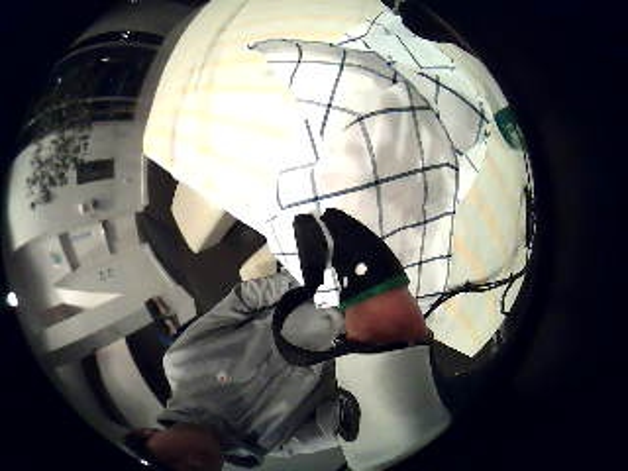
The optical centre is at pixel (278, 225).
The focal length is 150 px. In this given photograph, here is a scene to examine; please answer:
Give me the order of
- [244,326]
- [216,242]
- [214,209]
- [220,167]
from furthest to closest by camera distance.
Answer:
[216,242], [214,209], [244,326], [220,167]

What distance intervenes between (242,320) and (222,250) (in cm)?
117.3

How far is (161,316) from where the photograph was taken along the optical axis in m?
1.956

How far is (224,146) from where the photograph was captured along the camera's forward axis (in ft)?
0.767

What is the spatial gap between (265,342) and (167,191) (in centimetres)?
242.7

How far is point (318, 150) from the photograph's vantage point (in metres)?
0.148

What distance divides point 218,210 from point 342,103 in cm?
78.9

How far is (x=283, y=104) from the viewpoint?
0.167 meters

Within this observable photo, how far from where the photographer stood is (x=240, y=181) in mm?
236

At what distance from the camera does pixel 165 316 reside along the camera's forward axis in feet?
6.639

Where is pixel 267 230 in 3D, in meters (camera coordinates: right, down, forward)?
(-0.013, 0.007, 0.186)

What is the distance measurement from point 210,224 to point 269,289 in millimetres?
591

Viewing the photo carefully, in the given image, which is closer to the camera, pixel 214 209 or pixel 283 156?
pixel 283 156

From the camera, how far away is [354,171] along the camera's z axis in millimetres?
118

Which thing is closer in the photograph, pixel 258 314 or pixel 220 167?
pixel 220 167

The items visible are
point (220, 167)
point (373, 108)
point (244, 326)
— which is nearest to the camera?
point (373, 108)

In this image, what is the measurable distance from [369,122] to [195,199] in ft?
3.255

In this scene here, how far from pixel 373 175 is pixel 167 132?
0.507m

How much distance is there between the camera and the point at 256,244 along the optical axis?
1.231 m

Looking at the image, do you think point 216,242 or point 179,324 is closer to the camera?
point 216,242

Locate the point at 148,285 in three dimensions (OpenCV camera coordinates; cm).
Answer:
(-264.0, 122.6, 232.1)

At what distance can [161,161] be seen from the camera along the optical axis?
38.1cm

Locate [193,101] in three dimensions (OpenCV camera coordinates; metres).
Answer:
(-0.193, -0.283, 0.251)
